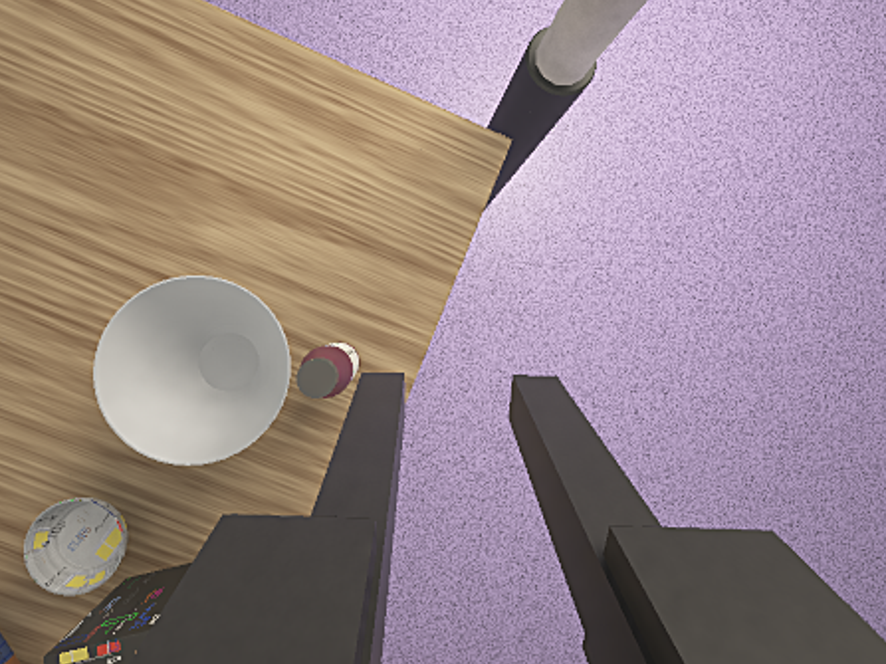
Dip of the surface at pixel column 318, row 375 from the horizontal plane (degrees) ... 0°
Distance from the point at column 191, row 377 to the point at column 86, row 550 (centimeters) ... 20.9 cm
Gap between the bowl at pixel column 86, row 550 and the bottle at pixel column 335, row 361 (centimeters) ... 24.4 cm
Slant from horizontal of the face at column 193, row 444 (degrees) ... 56°
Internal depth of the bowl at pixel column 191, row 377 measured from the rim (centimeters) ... 7.4 cm
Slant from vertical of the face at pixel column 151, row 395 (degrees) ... 36°
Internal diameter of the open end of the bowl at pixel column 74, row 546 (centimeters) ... 9.0 cm
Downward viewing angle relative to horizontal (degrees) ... 81°
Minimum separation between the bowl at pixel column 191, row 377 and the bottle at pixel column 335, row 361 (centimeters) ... 1.3 cm
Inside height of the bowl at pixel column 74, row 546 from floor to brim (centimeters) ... 2.1 cm
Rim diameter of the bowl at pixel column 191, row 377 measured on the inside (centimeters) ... 16.8 cm
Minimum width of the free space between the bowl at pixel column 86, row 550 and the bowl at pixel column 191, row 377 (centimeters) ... 10.7 cm
